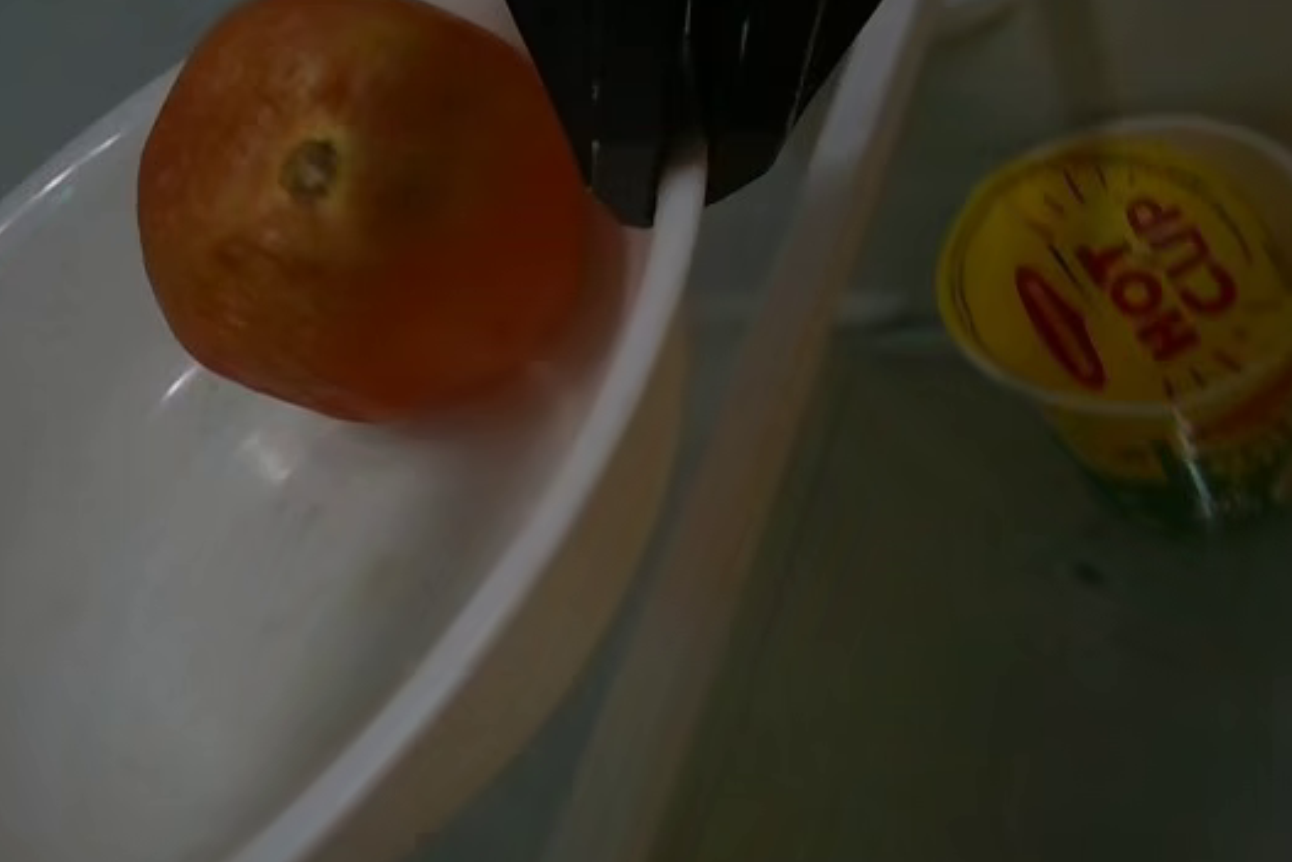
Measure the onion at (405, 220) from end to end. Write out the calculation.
Real size ≈ 6.3 cm
Edges: (154, 126), (586, 288)
Apparent size = √((586 − 154)² + (288 − 126)²) = 461 px
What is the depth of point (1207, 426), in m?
0.230
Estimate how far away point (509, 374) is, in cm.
14.1
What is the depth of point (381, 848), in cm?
8.0
